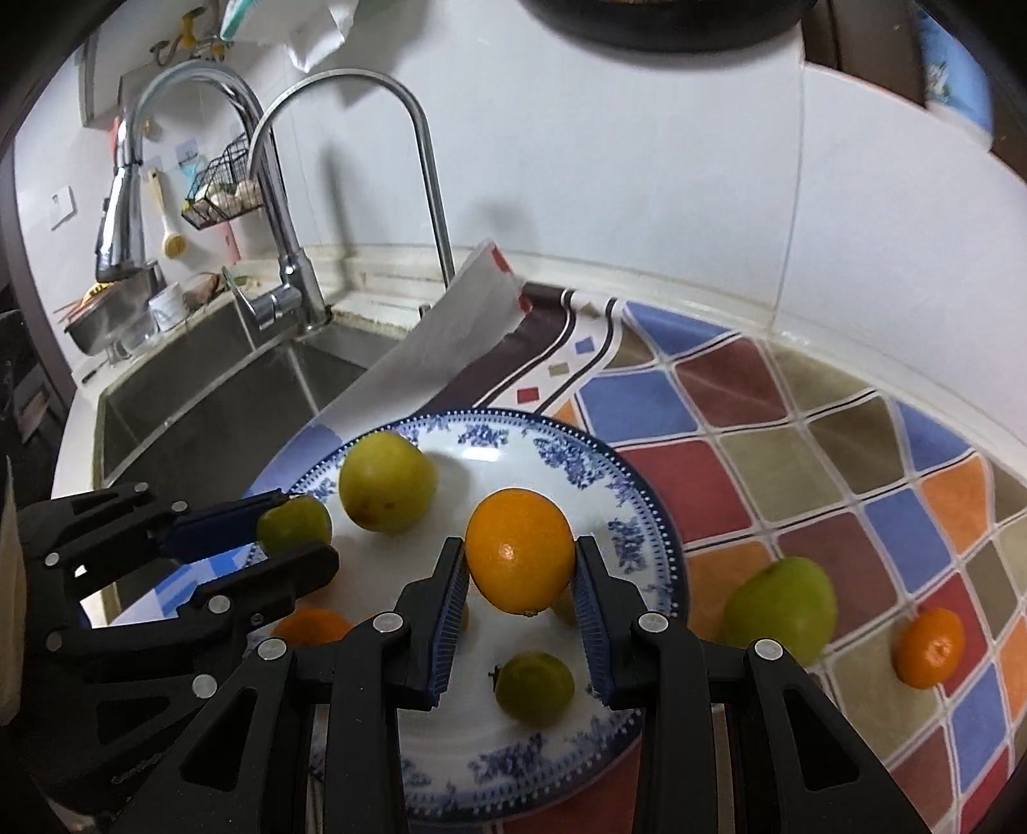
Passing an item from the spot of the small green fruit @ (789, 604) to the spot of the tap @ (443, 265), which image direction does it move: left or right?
left

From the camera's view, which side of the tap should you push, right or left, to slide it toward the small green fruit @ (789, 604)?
left

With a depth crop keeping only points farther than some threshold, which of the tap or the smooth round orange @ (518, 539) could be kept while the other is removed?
the tap

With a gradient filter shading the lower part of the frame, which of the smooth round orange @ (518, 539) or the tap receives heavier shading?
the smooth round orange

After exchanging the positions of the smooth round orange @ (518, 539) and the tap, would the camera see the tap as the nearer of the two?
yes

